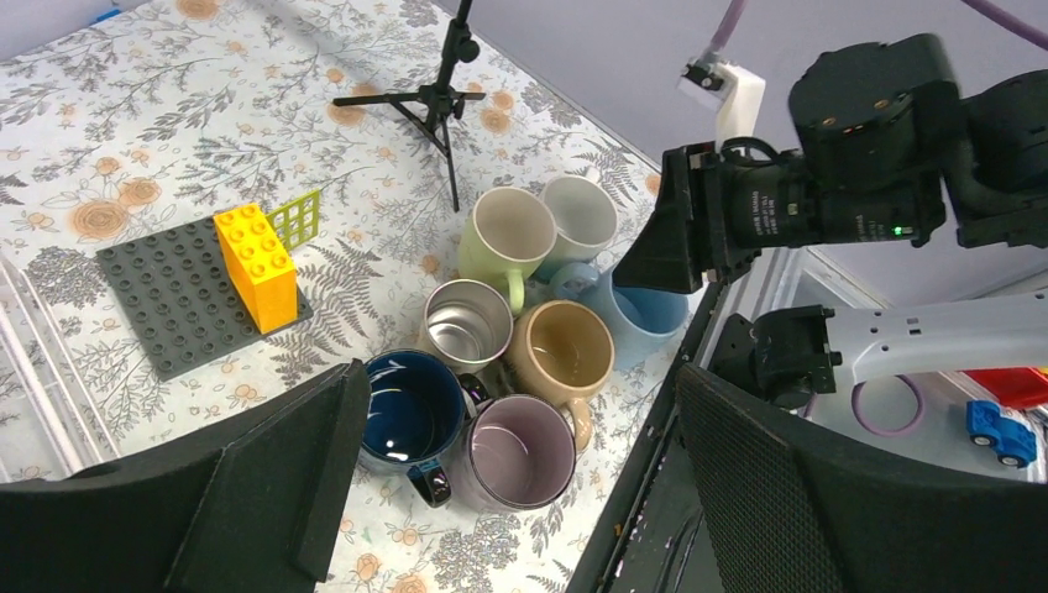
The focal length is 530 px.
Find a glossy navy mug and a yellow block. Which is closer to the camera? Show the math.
Glossy navy mug: at (417, 413), depth: about 47.1 cm
Yellow block: at (260, 264), depth: about 38.0 cm
Comparison: 38.0 < 47.1
Answer: yellow block
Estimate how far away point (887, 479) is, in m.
0.065
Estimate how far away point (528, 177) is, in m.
0.656
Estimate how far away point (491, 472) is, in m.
0.468
